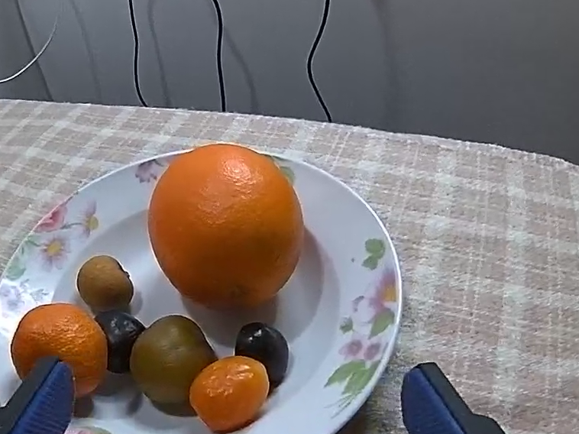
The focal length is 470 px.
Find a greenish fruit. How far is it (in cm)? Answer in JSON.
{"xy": [171, 361], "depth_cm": 16.7}
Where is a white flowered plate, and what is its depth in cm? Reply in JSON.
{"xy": [353, 247], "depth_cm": 19.9}
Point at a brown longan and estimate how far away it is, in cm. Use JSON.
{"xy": [102, 279], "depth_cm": 20.6}
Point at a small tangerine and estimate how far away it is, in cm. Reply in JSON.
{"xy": [228, 393], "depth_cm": 15.3}
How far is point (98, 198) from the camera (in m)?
0.24
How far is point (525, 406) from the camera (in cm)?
15.9
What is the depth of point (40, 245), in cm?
22.2
